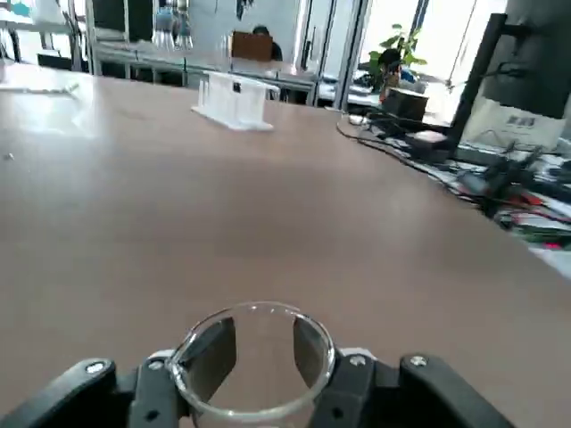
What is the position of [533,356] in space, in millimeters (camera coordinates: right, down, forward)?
(171, 98, 238)

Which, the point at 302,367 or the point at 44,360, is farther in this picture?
the point at 44,360

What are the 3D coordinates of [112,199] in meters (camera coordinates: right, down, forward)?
(-0.179, -0.017, 0.354)

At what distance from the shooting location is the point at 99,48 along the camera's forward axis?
5.392 feet

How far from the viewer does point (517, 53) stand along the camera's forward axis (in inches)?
31.43

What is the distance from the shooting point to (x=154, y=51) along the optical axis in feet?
6.201

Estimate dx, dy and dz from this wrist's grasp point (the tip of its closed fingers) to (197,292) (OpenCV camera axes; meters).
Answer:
(-0.055, 0.000, 0.089)

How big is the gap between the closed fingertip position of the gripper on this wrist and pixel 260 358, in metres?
0.031

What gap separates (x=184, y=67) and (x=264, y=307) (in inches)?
71.19

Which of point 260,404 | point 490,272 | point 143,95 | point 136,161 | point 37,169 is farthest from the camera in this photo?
point 143,95

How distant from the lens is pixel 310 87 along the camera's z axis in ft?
5.960

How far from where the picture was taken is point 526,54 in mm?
779

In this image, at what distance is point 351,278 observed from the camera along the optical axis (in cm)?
29.1

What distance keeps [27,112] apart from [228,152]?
1.194 ft

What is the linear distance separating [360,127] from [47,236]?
0.901 m

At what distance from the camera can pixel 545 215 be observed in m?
0.533

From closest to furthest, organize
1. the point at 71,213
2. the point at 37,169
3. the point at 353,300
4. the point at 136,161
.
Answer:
the point at 353,300, the point at 71,213, the point at 37,169, the point at 136,161

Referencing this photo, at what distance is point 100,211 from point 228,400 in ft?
0.802

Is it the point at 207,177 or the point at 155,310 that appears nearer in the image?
the point at 155,310

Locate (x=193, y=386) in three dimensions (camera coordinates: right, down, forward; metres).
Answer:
(-0.028, 0.051, 0.102)

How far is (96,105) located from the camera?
735 mm

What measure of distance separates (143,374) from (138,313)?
13.0 cm

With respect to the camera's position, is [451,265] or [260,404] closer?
[260,404]

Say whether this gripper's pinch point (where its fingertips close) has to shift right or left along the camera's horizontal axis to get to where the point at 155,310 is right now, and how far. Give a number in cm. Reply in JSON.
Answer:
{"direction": "left", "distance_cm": 7.6}

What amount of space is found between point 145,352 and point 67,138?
446 millimetres

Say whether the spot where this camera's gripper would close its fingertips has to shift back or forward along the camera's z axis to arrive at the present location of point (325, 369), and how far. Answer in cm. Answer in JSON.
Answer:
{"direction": "back", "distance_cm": 5.0}

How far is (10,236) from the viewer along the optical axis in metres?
0.269
